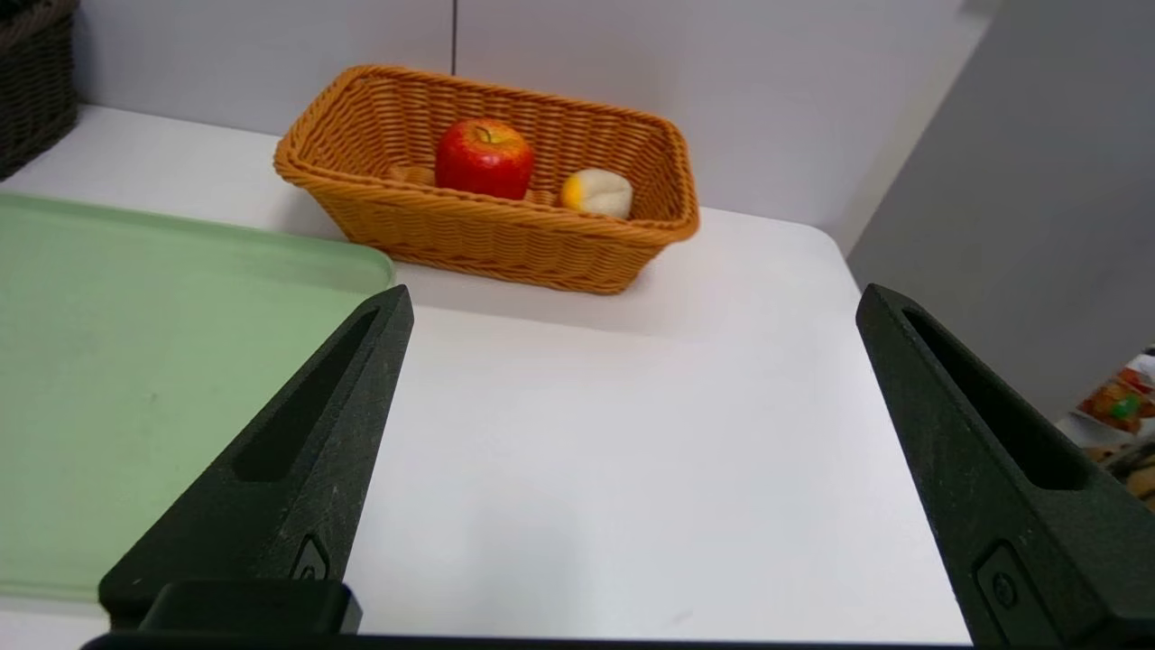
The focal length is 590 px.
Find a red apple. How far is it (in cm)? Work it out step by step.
Position in the image: (483, 150)
Edges: (437, 148), (532, 164)
Apparent size = √((532 − 437)² + (164 − 148)²) = 96 px
Actual size ≈ 7.4 cm
Depth = focal length × actual size / apparent size = 590 × 7.4 / 96 = 45.5 cm
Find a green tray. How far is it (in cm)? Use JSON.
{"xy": [170, 312], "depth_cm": 38.2}
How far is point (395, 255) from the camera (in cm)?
45.8
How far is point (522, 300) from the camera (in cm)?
45.5
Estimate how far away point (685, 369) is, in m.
0.432
